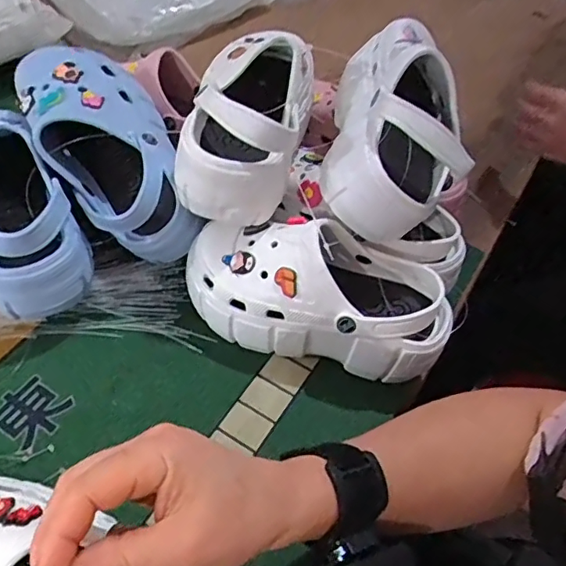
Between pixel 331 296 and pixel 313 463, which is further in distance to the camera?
pixel 331 296

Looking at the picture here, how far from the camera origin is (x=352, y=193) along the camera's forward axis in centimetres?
44.8

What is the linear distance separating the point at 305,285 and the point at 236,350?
0.11 meters

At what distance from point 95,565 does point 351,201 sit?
1.041ft

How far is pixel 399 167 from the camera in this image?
439 mm

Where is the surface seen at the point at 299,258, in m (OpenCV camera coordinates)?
(0.014, -0.021, 0.460)

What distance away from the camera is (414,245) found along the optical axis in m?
0.51

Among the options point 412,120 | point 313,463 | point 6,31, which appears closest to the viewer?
point 313,463

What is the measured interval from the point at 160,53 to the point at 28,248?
0.30 meters

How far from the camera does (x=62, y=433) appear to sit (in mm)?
458

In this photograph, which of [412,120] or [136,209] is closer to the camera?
[412,120]

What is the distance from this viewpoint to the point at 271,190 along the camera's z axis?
1.537ft

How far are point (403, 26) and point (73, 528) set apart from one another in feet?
1.61

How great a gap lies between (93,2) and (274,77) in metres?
0.41

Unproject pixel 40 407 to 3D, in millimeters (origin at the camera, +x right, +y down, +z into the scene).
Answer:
(-209, 108, 471)

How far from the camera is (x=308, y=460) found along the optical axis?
1.000ft

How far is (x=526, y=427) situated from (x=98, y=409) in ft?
1.12

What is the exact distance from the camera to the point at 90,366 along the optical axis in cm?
49.6

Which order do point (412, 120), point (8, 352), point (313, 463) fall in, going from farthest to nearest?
point (8, 352)
point (412, 120)
point (313, 463)

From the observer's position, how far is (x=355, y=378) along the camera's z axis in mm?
511

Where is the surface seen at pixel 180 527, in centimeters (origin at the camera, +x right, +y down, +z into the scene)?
(-4.7, 11.2, 24.9)

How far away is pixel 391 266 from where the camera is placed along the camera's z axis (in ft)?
1.62
